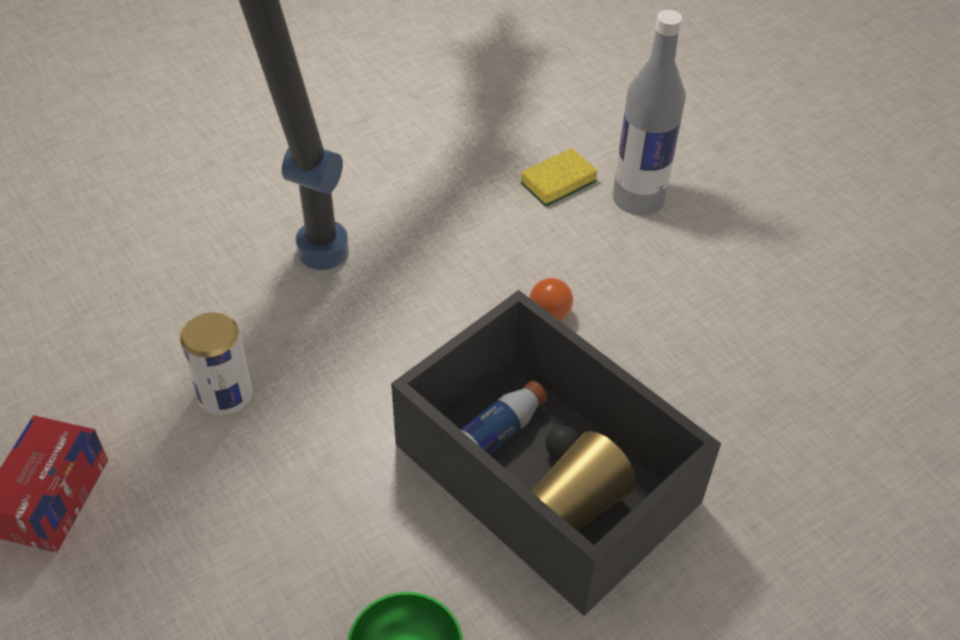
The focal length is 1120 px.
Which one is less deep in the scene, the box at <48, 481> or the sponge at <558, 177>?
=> the box
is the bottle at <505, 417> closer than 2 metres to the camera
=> yes
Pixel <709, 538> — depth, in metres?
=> 1.24 metres
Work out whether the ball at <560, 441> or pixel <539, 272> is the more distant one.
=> pixel <539, 272>
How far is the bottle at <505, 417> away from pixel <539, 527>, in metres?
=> 0.18 metres
